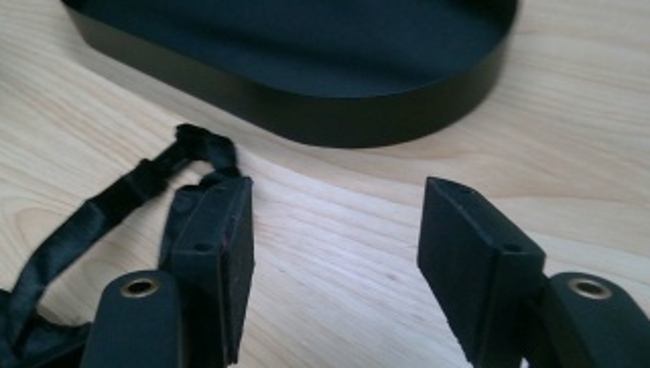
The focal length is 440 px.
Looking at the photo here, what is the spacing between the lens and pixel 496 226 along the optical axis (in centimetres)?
8.0

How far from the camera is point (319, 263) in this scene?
6.51 inches

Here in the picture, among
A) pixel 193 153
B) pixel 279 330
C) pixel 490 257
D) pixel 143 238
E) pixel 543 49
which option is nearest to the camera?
pixel 490 257

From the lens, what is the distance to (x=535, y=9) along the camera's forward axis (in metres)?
0.26

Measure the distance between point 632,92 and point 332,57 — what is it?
0.14 m

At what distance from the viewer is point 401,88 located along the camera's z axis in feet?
0.72

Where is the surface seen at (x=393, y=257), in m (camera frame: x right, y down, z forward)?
(0.025, 0.027, 0.165)

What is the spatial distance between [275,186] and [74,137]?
116mm

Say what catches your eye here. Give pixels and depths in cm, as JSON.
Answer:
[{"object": "tray", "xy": [299, 114], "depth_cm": 19.0}]

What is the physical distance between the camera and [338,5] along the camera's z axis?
27.3cm

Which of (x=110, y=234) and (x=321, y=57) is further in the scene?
(x=321, y=57)

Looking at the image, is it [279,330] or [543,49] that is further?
[543,49]

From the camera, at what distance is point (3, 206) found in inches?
7.74

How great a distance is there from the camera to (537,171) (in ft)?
0.60

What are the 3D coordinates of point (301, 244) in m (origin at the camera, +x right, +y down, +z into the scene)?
(-0.009, 0.024, 0.171)

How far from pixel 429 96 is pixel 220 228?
0.13 metres

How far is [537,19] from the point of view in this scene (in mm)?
249

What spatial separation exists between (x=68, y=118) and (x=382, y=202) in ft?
0.58
